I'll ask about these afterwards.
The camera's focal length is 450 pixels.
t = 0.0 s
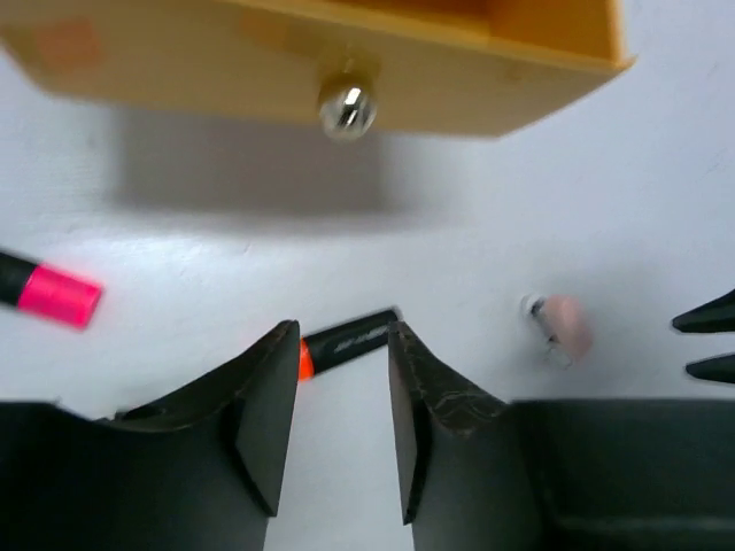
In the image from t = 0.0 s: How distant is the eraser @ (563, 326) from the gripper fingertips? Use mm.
251 mm
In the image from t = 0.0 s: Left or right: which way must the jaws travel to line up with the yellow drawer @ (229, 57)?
left
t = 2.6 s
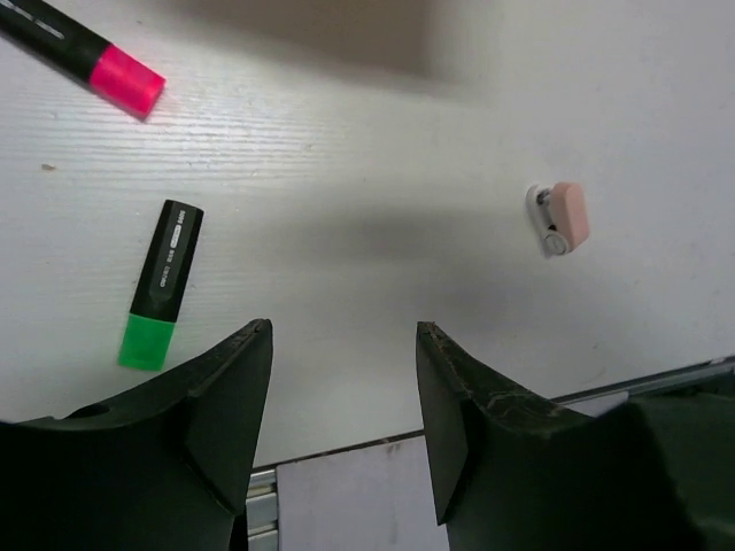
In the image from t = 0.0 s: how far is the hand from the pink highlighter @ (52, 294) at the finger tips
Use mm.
179 mm
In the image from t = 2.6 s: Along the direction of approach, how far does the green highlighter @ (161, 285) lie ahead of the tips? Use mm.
87 mm
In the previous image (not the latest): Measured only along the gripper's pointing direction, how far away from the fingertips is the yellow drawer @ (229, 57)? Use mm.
70 mm
